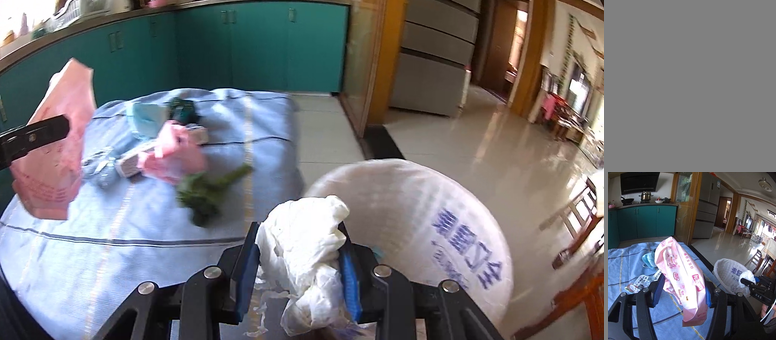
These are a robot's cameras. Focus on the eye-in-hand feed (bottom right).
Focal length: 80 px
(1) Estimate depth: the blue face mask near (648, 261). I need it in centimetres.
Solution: About 24.5 centimetres
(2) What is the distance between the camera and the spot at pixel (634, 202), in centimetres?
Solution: About 119.7 centimetres
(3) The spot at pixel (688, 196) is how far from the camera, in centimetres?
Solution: About 110.2 centimetres
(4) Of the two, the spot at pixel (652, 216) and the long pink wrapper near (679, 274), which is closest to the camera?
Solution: The long pink wrapper near (679, 274)
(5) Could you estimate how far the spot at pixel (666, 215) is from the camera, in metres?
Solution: About 1.452 metres
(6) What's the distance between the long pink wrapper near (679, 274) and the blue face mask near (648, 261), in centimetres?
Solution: About 19.3 centimetres
